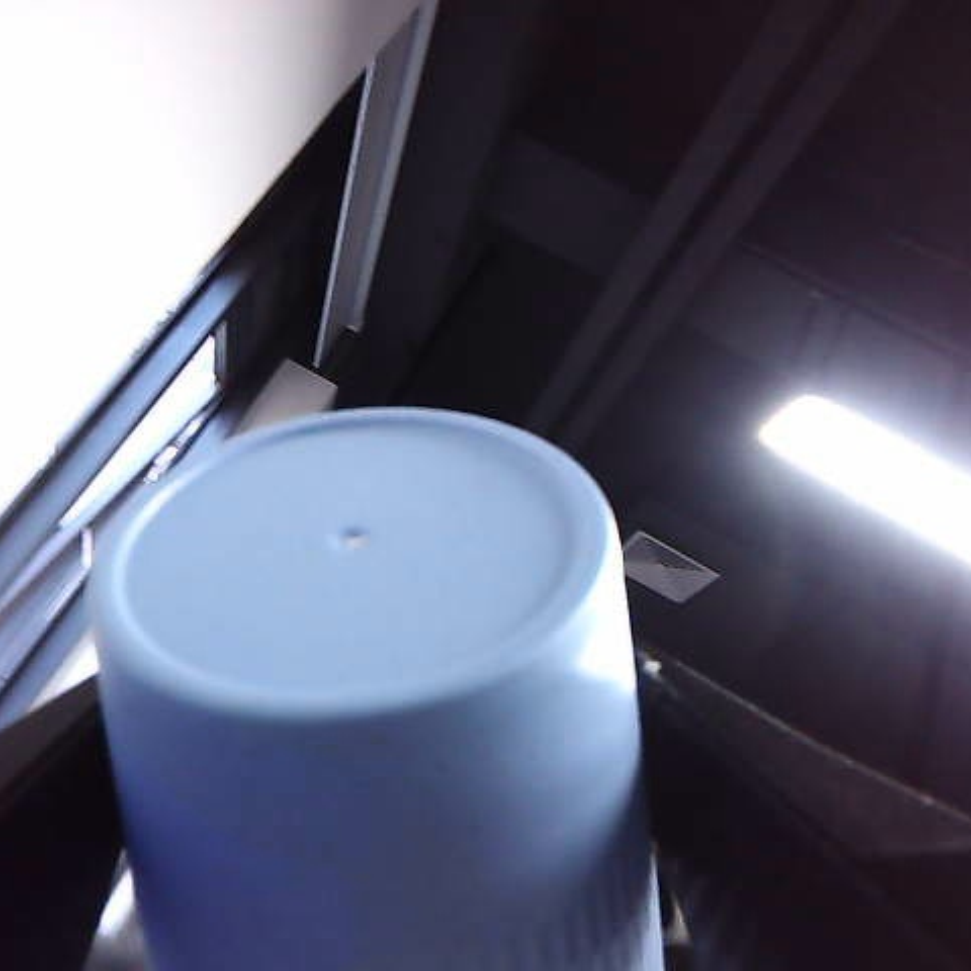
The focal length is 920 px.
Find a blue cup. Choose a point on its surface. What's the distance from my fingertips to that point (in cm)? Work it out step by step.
Where the fingertips would meet: pixel (384, 671), depth ≈ 13.3 cm
Blue cup: pixel (363, 688), depth ≈ 8.1 cm
Ahead = object depth - fingertip depth = 8.1 - 13.3 = -5.2 cm
Right of the fingertips ≈ -0.2 cm
Down from the fingertips ≈ -0.9 cm
Total distance = √(ahead² + right² + down²) = √((-5.2)² + (-0.2)² + (-0.9)²) = 5.3 cm
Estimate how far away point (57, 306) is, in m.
1.266
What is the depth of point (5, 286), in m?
1.147
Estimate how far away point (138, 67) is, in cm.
119.4
